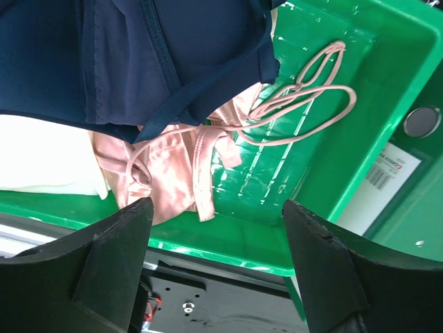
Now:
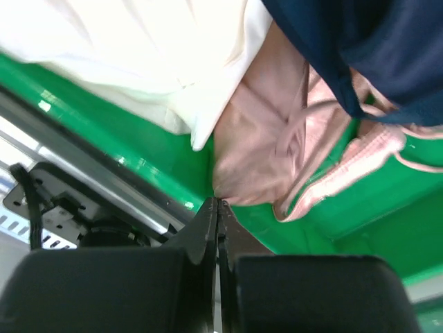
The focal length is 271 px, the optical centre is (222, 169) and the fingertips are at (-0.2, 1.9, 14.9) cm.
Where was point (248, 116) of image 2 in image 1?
[111, 170]
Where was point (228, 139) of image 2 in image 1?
[114, 186]
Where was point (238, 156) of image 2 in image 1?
[121, 193]
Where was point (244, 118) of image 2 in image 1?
[111, 172]
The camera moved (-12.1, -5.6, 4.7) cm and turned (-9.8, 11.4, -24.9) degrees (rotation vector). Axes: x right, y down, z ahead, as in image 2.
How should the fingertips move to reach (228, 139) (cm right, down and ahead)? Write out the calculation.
Match in image 1: (114, 186)
Lens distortion: small
With the camera's turn undone = (114, 186) rotated by (9.8, -11.4, 24.9) degrees = (58, 74)
Shift in x = 58 − 228 = -170 px
Pixels from centre = 58 − 222 = -164 px
Depth = (focal length × move right − pixels from centre × move ahead) / shift = (271 × (-12.1) − (-164) × 4.7) / (-170) = (-3279.1 − (-770.8)) / (-170) = -2508.3 / (-170) = 14.8 cm
Right of the camera = (x − centre x) × depth / focal length = (228 − 222) × 14.8 / 271 = 0.3 cm
Down from the camera = (y − centre y) × depth / focal length = (139 − 169) × 14.8 / 271 = -1.6 cm
Offset = (right, down, depth) − fingertips = (0.3, -1.6, 14.8) − (-0.2, 1.9, 14.9) = (0.5, -3.5, -0.1) cm
Between the fingers? no
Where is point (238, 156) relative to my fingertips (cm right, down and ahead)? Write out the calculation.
Match in image 1: (121, 193)
Lens distortion: small
With the camera's turn undone = (121, 193) rotated by (9.8, -11.4, 24.9) degrees = (63, 85)
Shift in x = 63 − 238 = -175 px
Pixels from centre = 63 − 222 = -159 px
Depth = (focal length × move right − pixels from centre × move ahead) / shift = (271 × (-12.1) − (-159) × 4.7) / (-175) = (-3279.1 − (-747.3)) / (-175) = -2531.8 / (-175) = 14.5 cm
Right of the camera = (x − centre x) × depth / focal length = (238 − 222) × 14.5 / 271 = 0.9 cm
Down from the camera = (y − centre y) × depth / focal length = (156 − 169) × 14.5 / 271 = -0.7 cm
Offset = (right, down, depth) − fingertips = (0.9, -0.7, 14.5) − (-0.2, 1.9, 14.9) = (1.1, -2.6, -0.4) cm
Between the fingers? no
